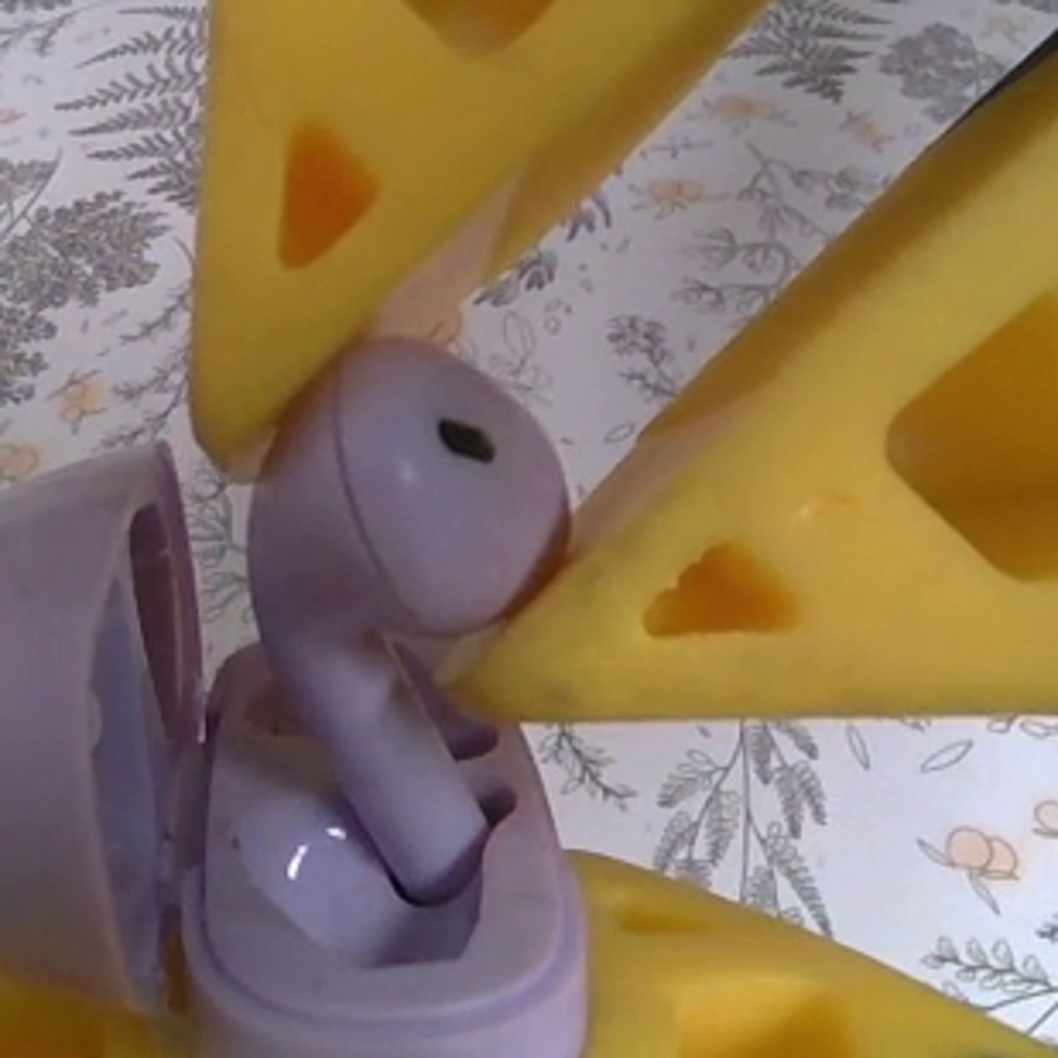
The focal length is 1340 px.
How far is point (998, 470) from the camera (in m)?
0.066
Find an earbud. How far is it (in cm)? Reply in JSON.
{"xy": [405, 505], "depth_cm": 6.1}
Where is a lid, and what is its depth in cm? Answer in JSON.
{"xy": [18, 693], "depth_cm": 5.8}
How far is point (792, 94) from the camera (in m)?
0.476
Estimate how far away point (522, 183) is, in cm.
6.4
